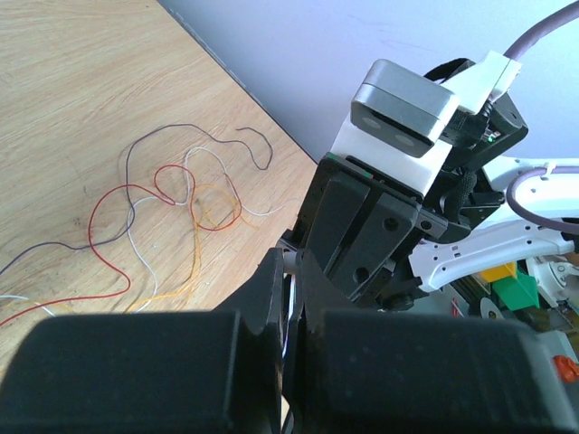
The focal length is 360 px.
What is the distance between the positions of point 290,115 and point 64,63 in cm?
43.9

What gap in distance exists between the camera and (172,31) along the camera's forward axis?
668 mm

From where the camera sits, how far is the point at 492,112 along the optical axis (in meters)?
0.205

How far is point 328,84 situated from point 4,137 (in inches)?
21.76

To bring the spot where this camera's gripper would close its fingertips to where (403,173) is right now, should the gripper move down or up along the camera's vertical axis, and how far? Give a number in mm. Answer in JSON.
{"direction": "up", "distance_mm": 43}

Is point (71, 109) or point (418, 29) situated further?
point (418, 29)

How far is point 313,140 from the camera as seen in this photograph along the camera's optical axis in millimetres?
812

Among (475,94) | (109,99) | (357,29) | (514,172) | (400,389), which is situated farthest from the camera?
(357,29)

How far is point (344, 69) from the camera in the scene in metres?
0.699

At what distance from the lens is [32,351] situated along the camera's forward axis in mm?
33

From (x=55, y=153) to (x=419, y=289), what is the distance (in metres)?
0.514

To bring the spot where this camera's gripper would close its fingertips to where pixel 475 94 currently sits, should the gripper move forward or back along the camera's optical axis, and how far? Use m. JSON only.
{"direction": "forward", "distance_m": 0.023}

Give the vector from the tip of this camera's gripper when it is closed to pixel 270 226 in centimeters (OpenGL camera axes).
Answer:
(-2.6, 0.4, -45.0)

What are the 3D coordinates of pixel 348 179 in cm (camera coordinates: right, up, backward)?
(3.1, 2.1, -18.9)

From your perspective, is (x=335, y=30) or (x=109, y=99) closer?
(x=109, y=99)

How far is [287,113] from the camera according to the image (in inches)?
31.16

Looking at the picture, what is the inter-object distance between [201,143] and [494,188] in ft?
1.429

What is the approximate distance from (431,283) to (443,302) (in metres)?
0.418

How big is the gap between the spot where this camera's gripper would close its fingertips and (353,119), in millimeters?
79

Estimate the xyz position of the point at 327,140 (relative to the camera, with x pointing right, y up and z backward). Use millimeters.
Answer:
(86, 175, -802)

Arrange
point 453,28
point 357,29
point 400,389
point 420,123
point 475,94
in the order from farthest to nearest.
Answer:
point 357,29
point 453,28
point 475,94
point 420,123
point 400,389

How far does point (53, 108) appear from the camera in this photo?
446 millimetres

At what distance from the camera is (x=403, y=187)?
0.637ft

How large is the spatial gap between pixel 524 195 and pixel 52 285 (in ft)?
1.558

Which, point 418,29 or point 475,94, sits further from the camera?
point 418,29

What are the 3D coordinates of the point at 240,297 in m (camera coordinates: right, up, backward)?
(-0.013, -0.020, -0.091)

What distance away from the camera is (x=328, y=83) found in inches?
28.53
